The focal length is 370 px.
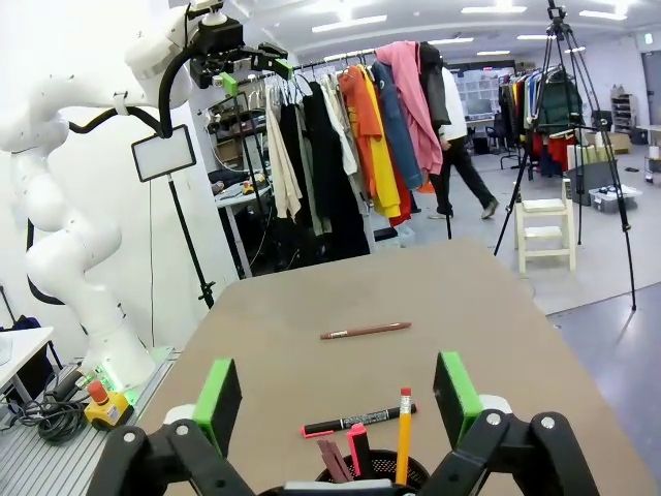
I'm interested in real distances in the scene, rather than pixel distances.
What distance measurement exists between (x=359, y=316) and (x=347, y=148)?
1.247 meters

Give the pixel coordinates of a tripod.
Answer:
(577, 125)

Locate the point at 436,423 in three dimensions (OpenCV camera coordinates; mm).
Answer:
(115, 177, 366)

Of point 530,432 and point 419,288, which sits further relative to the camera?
point 419,288

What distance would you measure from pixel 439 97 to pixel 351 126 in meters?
0.490

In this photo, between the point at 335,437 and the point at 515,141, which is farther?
the point at 515,141

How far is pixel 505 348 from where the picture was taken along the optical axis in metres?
0.443

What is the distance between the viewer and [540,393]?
35.5 centimetres

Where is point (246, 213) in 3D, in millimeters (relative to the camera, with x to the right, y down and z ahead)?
(-831, -447, 3645)

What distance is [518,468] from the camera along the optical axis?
87 mm

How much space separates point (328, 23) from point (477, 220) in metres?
3.182

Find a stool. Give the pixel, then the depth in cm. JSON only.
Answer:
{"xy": [544, 228], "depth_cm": 247.9}

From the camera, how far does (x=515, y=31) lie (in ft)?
15.175

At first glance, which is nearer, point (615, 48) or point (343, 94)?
point (343, 94)

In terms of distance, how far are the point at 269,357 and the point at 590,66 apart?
7069 millimetres

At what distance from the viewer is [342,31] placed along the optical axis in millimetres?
4681

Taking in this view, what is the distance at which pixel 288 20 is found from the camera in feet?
12.645

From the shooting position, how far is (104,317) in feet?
2.339

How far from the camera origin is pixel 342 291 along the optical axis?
2.336ft
